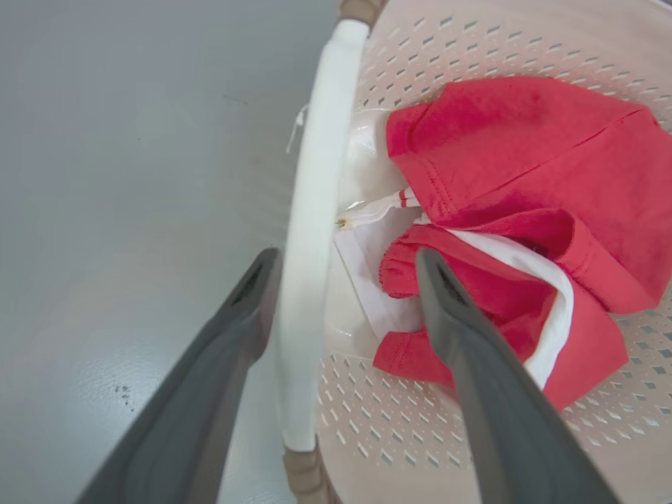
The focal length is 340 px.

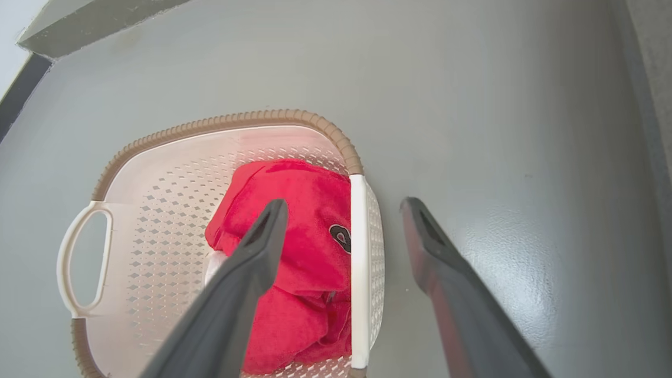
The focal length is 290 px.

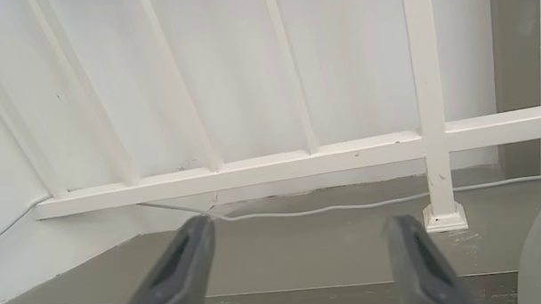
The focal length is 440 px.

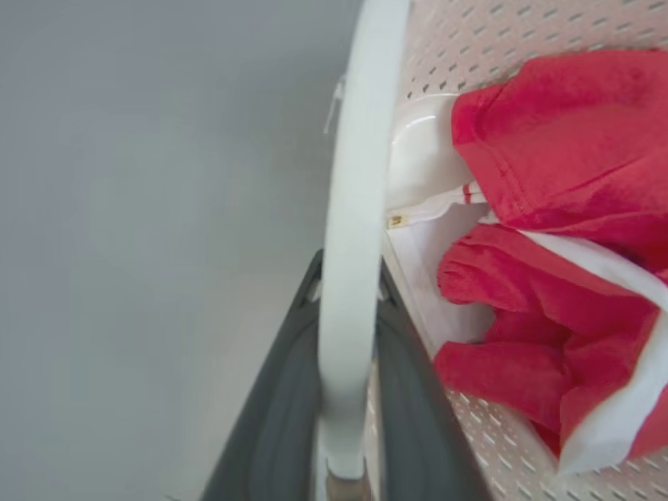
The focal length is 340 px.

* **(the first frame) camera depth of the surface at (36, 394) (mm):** 202
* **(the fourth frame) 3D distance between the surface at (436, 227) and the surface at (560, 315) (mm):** 73
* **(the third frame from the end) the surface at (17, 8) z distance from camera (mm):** 596
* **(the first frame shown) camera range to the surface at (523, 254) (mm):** 153
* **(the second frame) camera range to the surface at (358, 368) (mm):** 154
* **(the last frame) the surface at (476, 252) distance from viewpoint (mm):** 167
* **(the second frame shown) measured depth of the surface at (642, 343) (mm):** 211
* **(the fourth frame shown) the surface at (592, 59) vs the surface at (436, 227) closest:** surface at (592, 59)
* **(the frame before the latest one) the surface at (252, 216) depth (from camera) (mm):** 1001
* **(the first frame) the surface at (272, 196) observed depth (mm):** 230
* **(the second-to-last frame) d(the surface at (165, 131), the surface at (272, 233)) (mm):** 394
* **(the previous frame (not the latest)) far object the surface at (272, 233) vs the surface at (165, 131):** surface at (165, 131)
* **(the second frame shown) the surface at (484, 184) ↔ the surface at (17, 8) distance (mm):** 1016
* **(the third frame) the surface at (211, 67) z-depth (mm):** 998
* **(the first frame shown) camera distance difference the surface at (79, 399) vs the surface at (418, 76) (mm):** 35
